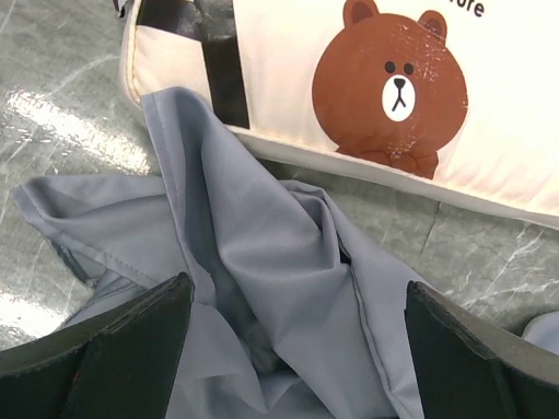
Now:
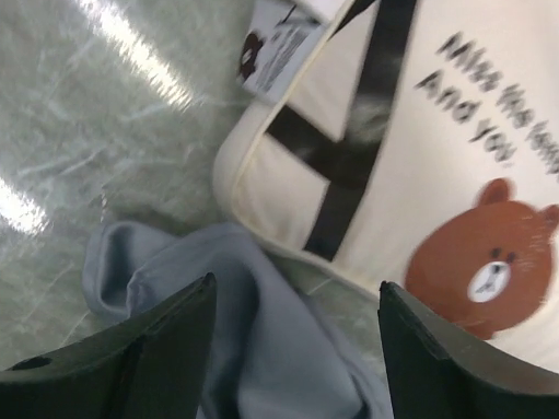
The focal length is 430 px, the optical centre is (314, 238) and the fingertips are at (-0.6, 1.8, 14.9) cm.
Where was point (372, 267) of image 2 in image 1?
[287, 120]
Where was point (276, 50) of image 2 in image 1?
out of view
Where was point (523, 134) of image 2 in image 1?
out of view
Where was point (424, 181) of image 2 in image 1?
[286, 14]
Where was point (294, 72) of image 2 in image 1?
out of view
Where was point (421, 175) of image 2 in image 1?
[281, 10]
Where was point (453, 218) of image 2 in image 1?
[330, 43]
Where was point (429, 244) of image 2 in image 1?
[321, 75]
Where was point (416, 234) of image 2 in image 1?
[306, 71]
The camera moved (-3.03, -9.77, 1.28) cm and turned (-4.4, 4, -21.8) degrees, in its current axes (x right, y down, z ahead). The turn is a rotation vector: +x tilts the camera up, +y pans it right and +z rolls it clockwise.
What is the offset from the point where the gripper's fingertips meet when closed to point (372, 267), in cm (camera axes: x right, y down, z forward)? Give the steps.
Match in image 1: (287, 120)
Lens distortion: small
With the camera's turn undone = (287, 120) rotated by (4.4, -4, 21.8) degrees = (310, 77)
Parallax in y = 77 - 267 = -190 px
Pixels from centre = 77 - 238 = -161 px
Depth = (focal length · move down - pixels from centre · move ahead) / parallax = (430 · (-9.77) - (-161) · 1.28) / (-190) = (-4201.1 - (-206.08)) / (-190) = -3995.02 / (-190) = 21.0 cm
Right of the camera = (x - centre x) · depth / focal length = (372 - 314) · 21.0 / 430 = 2.8 cm
Down from the camera = (y - centre y) · depth / focal length = (267 - 238) · 21.0 / 430 = 1.4 cm
Offset = (right, down, depth) - fingertips = (2.8, 1.4, 21.0) - (-0.6, 1.8, 14.9) = (3.4, -0.4, 6.1) cm
Is that point where the fingertips would close? no
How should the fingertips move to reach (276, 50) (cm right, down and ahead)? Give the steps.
Match in image 1: out of view, so can't triangulate
Depth ≈ 17.5 cm
Right of the camera = (x - centre x) · depth / focal length = (276 - 314) · 17.5 / 430 = -1.5 cm
Down from the camera = (y - centre y) · depth / focal length = (50 - 238) · 17.5 / 430 = -7.7 cm
Offset = (right, down, depth) - fingertips = (-1.5, -7.7, 17.5) - (-0.6, 1.8, 14.9) = (-0.9, -9.5, 2.6) cm
Is that point where the fingertips would close? no
